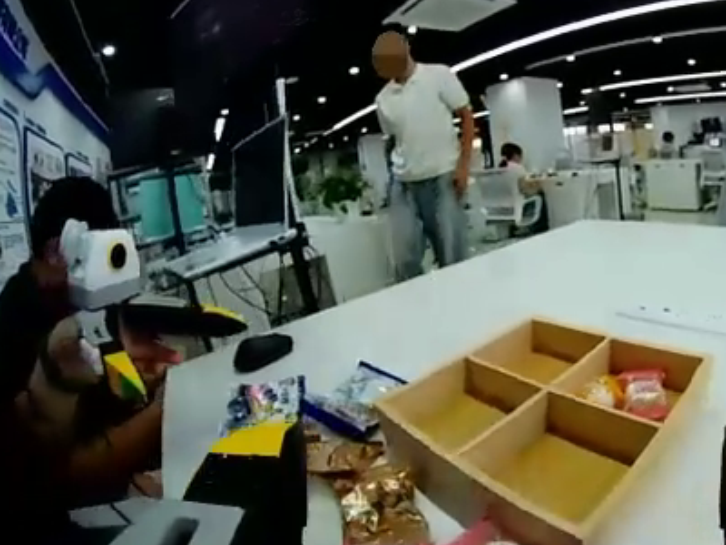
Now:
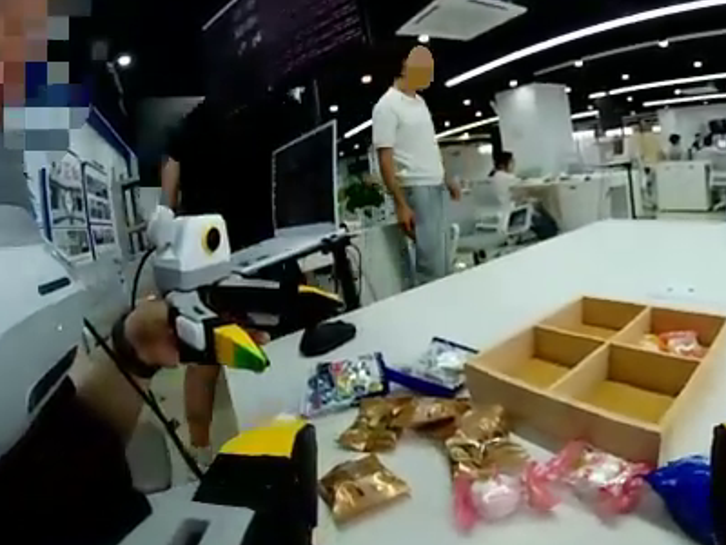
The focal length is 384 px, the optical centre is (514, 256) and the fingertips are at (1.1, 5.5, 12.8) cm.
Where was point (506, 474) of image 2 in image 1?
out of view
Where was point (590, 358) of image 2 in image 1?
[522, 410]
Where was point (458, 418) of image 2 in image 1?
[362, 470]
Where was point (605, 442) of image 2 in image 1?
[520, 528]
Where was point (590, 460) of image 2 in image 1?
out of view
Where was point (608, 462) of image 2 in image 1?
out of view
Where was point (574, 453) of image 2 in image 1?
[477, 539]
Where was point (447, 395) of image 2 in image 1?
[357, 437]
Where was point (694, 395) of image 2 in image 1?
[653, 460]
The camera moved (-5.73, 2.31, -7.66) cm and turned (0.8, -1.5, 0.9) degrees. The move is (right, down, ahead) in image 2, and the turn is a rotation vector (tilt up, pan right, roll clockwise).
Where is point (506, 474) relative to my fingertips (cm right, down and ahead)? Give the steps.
In image 1: out of view, so can't triangulate
Depth by eye ≈ 24.6 cm
Right of the camera ≈ -0.6 cm
Down from the camera ≈ 15.8 cm
From the fingertips = (right, down, depth) - fingertips = (-0.6, 15.8, 24.6) - (1.1, 5.5, 12.8) = (-1.7, 10.3, 11.8) cm
Is that point where the fingertips would close? no
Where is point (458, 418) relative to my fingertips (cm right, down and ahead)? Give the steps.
In image 1: (362, 470)
Lens distortion: too large to triangulate
Depth by eye ≈ 31.2 cm
Right of the camera ≈ -4.9 cm
Down from the camera ≈ 14.2 cm
From the fingertips = (right, down, depth) - fingertips = (-4.9, 14.2, 31.2) - (1.1, 5.5, 12.8) = (-6.0, 8.7, 18.4) cm
Is that point where the fingertips would close? no
